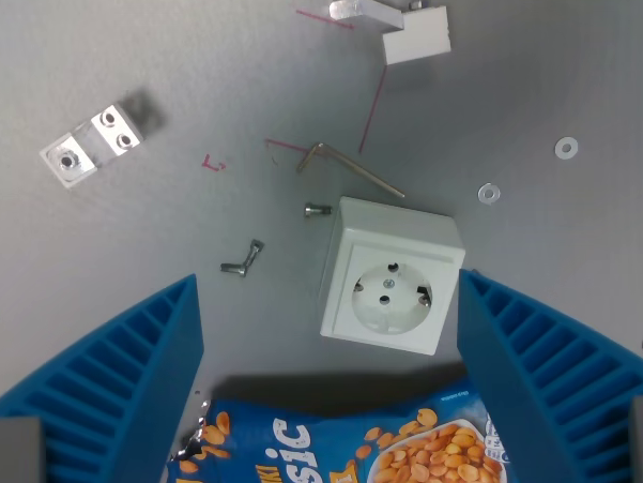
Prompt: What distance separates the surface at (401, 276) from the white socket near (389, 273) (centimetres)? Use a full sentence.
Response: The segment joining the surface at (401, 276) and the white socket near (389, 273) has a length of 0.5 cm.

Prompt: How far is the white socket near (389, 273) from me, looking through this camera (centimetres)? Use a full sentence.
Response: The white socket near (389, 273) is at a depth of 28.2 cm.

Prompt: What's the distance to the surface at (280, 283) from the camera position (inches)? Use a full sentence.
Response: The distance from the camera to the surface at (280, 283) is 12.3 in.

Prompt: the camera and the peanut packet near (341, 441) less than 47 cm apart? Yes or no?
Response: yes

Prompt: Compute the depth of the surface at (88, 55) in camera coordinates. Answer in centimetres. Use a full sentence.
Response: Along the camera's viewing axis, the surface at (88, 55) is 26.8 cm out.

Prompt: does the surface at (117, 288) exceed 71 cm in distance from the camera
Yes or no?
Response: no

